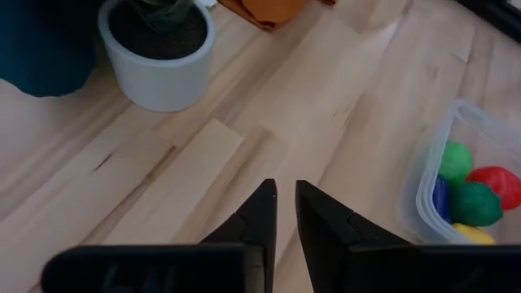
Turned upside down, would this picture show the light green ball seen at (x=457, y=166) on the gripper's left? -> yes
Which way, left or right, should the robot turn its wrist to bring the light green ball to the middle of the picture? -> right
